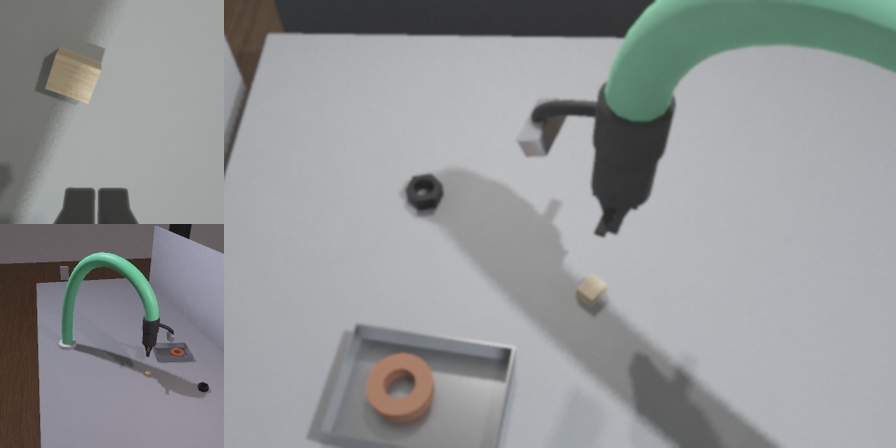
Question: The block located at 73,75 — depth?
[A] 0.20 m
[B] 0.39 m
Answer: A

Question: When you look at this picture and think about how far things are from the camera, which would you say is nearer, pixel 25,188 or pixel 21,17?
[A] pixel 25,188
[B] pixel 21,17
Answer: B

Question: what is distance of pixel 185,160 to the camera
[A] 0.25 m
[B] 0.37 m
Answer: A

